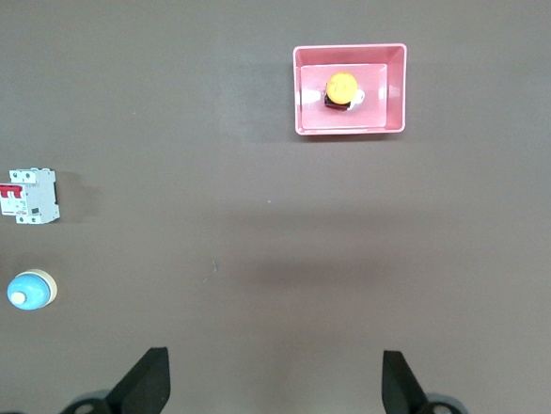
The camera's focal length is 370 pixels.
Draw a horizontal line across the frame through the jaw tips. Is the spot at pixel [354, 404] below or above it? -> Below.
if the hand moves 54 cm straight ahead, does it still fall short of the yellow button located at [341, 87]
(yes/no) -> No.
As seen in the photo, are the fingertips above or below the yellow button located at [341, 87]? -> Below.
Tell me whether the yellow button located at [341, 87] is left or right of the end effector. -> right
